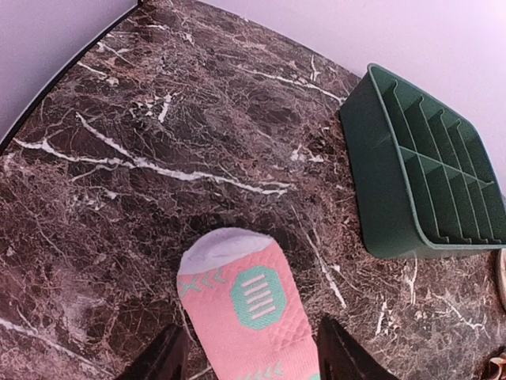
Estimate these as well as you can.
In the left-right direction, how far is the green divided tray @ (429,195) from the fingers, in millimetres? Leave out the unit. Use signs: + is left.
-198
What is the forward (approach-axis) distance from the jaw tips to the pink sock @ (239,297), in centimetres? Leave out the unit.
8.7
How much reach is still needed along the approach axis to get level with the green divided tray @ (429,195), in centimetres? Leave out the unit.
16.5
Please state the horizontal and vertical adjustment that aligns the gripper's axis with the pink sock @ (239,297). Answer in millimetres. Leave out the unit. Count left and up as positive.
7, -71
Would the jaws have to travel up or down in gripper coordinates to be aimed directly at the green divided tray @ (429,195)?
down
